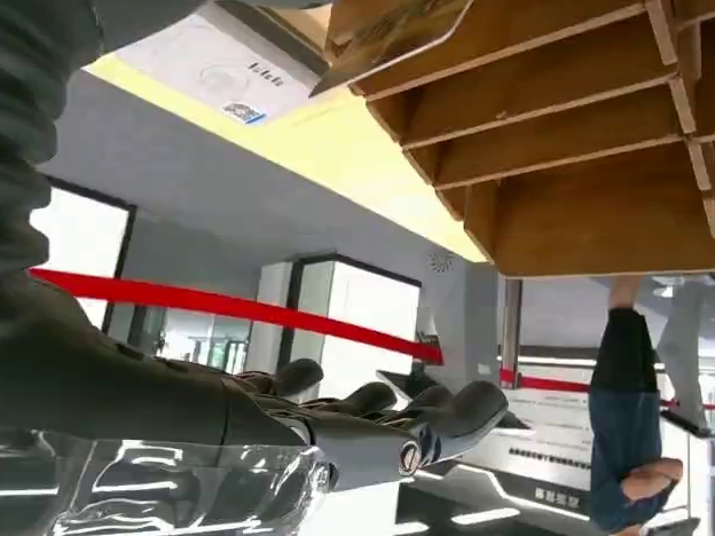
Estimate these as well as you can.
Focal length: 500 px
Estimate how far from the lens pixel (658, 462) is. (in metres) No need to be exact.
2.09 m
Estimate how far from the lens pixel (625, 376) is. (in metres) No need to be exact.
2.22 m
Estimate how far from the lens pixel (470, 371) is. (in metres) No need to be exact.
1.47 m
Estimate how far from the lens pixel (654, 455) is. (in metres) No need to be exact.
2.12 m
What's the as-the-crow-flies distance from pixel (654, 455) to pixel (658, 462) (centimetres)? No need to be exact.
4 cm
